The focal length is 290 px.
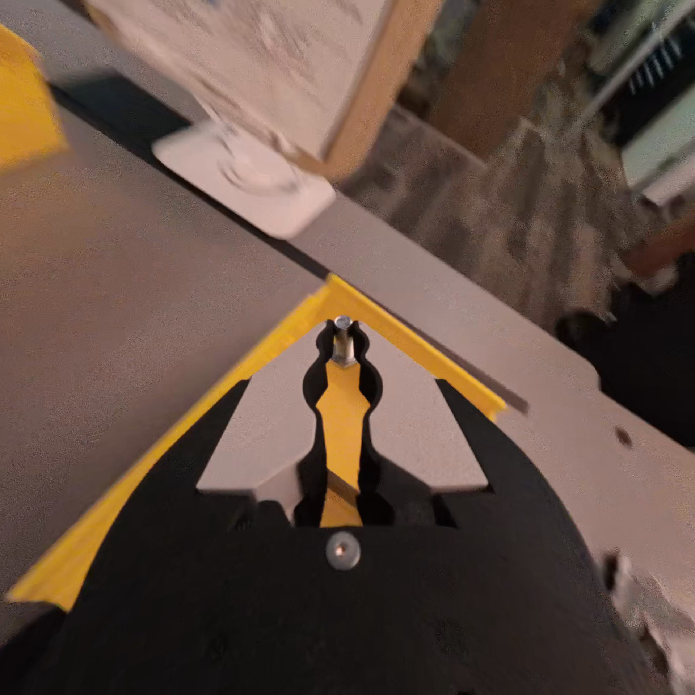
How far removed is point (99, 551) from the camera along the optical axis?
0.177 ft

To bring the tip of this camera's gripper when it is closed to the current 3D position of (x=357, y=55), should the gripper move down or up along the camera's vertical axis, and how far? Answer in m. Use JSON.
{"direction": "up", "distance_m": 0.233}

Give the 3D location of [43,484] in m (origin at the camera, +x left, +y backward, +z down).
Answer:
(0.243, -0.233, 0.110)

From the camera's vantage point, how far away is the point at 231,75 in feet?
0.920

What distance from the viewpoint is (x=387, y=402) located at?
8.6 centimetres

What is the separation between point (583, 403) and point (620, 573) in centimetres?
22.2

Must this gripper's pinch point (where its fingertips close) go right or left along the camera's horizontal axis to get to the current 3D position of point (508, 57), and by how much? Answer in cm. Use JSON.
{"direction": "right", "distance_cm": 99.6}

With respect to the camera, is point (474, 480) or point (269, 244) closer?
point (474, 480)

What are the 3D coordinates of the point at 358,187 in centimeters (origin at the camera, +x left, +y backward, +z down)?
(-6.4, -169.7, -93.2)

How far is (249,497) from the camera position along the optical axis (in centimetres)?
6.3

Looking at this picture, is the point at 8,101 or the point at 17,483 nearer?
the point at 17,483

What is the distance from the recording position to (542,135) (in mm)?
2975

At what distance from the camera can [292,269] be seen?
400mm

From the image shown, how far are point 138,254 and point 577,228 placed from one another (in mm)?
2943

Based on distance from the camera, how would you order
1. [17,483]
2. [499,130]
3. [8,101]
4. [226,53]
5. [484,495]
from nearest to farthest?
[484,495]
[17,483]
[226,53]
[8,101]
[499,130]

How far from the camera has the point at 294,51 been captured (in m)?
0.257

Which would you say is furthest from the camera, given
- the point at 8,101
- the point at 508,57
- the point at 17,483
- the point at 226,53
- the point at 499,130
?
the point at 499,130

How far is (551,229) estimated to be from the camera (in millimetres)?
2162

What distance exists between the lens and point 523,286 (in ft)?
5.751

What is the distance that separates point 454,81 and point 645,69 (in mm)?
3389

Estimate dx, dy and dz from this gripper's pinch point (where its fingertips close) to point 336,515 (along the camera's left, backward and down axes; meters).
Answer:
(0.009, -0.134, 0.178)

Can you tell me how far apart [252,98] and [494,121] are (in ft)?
8.164

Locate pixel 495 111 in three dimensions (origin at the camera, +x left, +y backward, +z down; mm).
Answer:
(-1018, -2007, -1626)

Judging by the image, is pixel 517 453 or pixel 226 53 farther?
pixel 226 53

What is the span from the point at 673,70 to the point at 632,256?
2.515 metres

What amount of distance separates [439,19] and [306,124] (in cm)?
536.7

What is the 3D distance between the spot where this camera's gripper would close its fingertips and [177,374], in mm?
229
